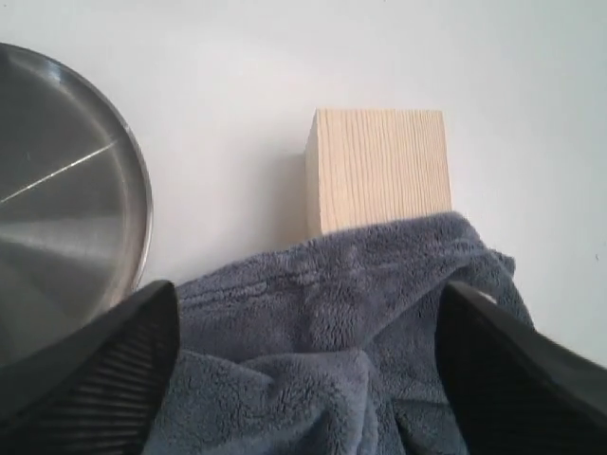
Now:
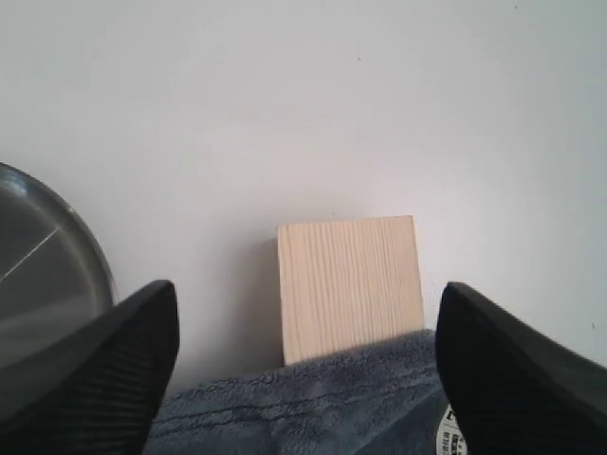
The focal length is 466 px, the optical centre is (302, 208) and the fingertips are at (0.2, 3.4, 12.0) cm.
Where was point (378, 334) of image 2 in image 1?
[409, 213]
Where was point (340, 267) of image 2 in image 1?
[374, 150]
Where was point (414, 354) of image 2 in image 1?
[444, 227]
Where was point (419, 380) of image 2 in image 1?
[448, 251]
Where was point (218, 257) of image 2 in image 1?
[245, 168]
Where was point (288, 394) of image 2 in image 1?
[324, 258]
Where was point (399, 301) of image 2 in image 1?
[429, 187]
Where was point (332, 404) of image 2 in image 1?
[366, 267]
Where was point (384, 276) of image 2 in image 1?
[415, 163]
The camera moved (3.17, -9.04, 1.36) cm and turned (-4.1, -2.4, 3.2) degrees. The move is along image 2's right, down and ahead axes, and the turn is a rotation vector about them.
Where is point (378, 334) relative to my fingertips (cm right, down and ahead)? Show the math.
Match in image 1: (409, 213)
Lens distortion: small
Without the rotation = (409, 213) rotated by (4.1, 2.4, -3.2) degrees = (429, 173)
Disparity in y = 173 - 334 = -161 px
Pixels from centre = 173 - 208 = -35 px
Depth = (focal length × move down - pixels from centre × move ahead) / disparity = (466 × (-9.04) - (-35) × 1.36) / (-161) = (-4212.64 - (-47.6)) / (-161) = -4165.04 / (-161) = 25.9 cm
Right of the camera = (x - centre x) × depth / focal length = (378 - 302) × 25.9 / 466 = 4.2 cm
Down from the camera = (y - centre y) × depth / focal length = (334 - 208) × 25.9 / 466 = 7.0 cm
From the fingertips = (right, down, depth) - fingertips = (4.2, 7.0, 25.9) - (0.2, 3.4, 12.0) = (4.0, 3.6, 13.9) cm
Would closing now pinch that exact spot? no
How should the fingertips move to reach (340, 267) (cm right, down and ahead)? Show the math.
Match in image 1: (374, 150)
Lens distortion: small
Without the rotation = (374, 150) rotated by (4.1, 2.4, -3.2) degrees = (391, 111)
Disparity in y = 111 - 267 = -156 px
Pixels from centre = 111 - 208 = -97 px
Depth = (focal length × move down - pixels from centre × move ahead) / disparity = (466 × (-9.04) - (-97) × 1.36) / (-156) = (-4212.64 - (-131.92)) / (-156) = -4080.72 / (-156) = 26.2 cm
Right of the camera = (x - centre x) × depth / focal length = (340 - 302) × 26.2 / 466 = 2.1 cm
Down from the camera = (y - centre y) × depth / focal length = (267 - 208) × 26.2 / 466 = 3.3 cm
From the fingertips = (right, down, depth) - fingertips = (2.1, 3.3, 26.2) - (0.2, 3.4, 12.0) = (1.9, -0.1, 14.2) cm
Would closing now pinch that exact spot? no
